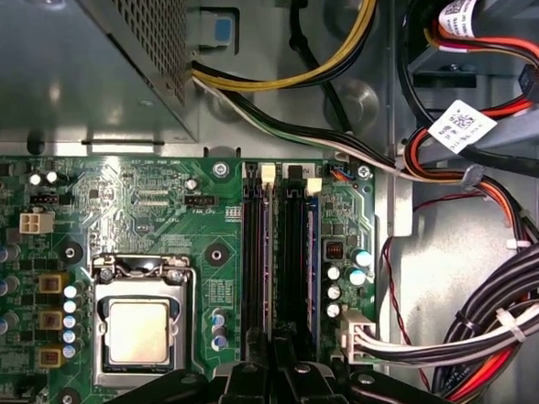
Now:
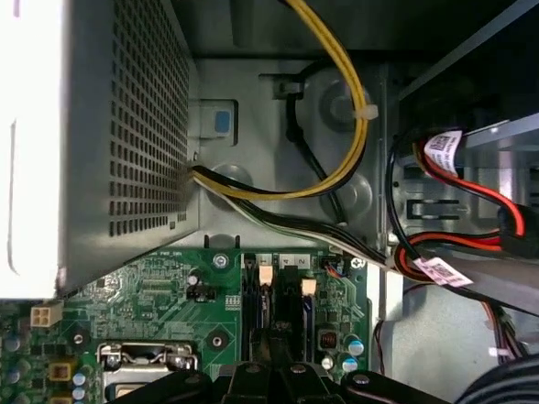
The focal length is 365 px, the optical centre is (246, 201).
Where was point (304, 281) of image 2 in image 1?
[310, 180]
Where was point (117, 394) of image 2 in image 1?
[111, 308]
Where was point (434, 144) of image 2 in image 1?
[449, 9]
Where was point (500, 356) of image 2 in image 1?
[519, 247]
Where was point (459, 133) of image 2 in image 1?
out of view
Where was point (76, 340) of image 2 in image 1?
[68, 254]
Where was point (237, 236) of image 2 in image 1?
[238, 148]
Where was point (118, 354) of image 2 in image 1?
[112, 268]
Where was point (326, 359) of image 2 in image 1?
[333, 269]
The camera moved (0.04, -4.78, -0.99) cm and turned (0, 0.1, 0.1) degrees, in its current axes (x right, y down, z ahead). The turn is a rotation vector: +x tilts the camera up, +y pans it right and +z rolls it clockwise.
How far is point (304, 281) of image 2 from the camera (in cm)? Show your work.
Match in image 1: (310, 180)
Lens distortion: small
Corrected for the turn = (310, 180) rotated by (0, -0.1, -0.1) degrees = (309, 180)
Parallax in y = 180 - 281 = -101 px
Pixels from centre = 180 - 201 = -21 px
Depth = (focal length * move down - pixels from centre * move ahead) / parallax = (365 * (-4.78) - (-21) * (-0.99)) / (-101) = (-1744.7 - 20.79) / (-101) = -1765.49 / (-101) = 17.5 cm
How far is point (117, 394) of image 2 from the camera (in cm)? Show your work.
Match in image 1: (111, 308)
Lens distortion: small
Corrected for the turn = (111, 308) rotated by (0, -0.1, -0.1) degrees = (110, 308)
Parallax in y = 308 - 394 = -86 px
Pixels from centre = 308 - 201 = 107 px
Depth = (focal length * move down - pixels from centre * move ahead) / parallax = (365 * (-4.78) - 107 * (-0.99)) / (-86) = (-1744.7 - (-105.93)) / (-86) = -1638.77 / (-86) = 19.1 cm
